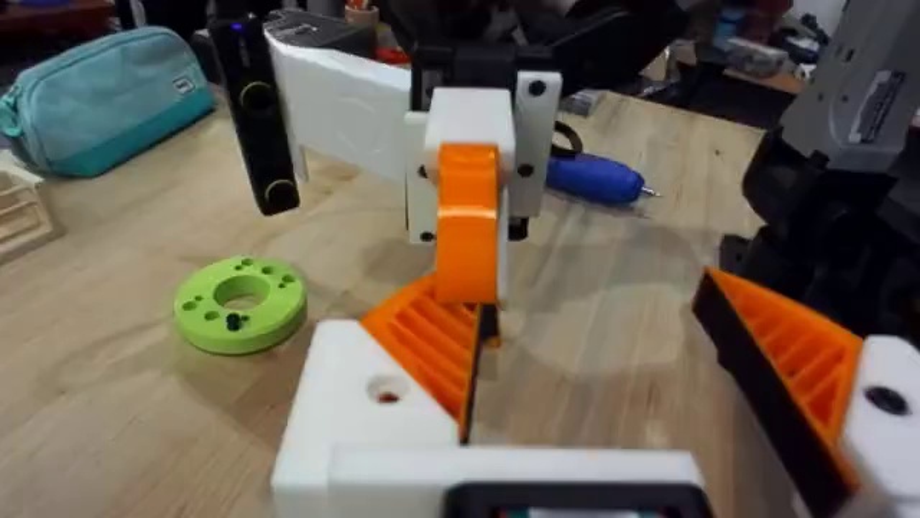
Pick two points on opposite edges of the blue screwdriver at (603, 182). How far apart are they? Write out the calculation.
Actual size ≈ 4.7 cm
Edges: (598, 204), (609, 160)
Size in pixels = √((609 - 598)² + (204 - 160)²) = 45 px
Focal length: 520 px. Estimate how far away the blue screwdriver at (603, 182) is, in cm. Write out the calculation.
Depth = focal length × actual size / size in pixels = 520 × 4.7 / 45 = 54.3 cm
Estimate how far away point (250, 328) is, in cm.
35.2
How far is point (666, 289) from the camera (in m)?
0.47
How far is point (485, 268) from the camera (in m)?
0.14
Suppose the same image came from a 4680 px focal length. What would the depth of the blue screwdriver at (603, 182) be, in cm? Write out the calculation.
Depth = focal length × actual size / size in pixels = 4680 × 4.7 / 45 = 488.8 cm
